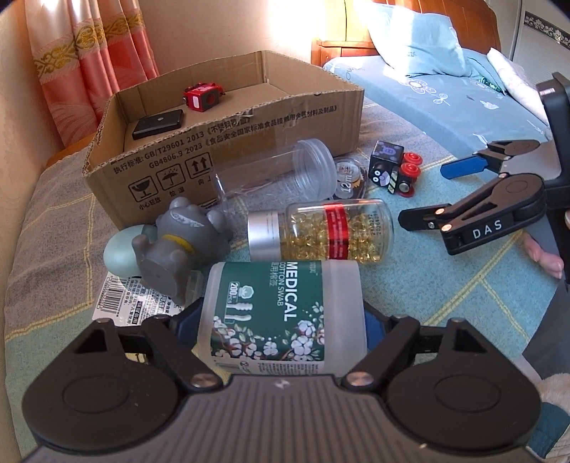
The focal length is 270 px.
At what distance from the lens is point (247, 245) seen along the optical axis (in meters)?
0.204

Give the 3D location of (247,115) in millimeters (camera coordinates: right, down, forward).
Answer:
(-25, -91, 181)

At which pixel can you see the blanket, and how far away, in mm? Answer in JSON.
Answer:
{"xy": [445, 303], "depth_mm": 165}

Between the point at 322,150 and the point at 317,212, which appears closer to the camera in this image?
the point at 317,212

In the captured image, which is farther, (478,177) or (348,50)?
(348,50)

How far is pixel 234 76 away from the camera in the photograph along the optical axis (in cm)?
36.7

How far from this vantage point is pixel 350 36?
859mm

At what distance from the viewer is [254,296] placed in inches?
5.22

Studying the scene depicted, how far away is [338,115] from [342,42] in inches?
38.69

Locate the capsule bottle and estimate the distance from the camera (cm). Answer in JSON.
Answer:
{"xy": [331, 232], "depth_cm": 15.7}

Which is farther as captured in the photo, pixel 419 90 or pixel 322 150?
pixel 419 90

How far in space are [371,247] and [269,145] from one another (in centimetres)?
11.9

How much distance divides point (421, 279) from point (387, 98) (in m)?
0.751

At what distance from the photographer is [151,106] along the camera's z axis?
1.113 feet

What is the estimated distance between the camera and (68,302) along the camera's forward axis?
17.1cm

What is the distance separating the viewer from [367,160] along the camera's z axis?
27.0cm

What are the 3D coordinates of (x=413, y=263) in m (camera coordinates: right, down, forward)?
(0.103, 0.020, 0.188)

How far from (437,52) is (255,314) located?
4.571 ft

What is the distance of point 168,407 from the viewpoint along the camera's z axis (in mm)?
47
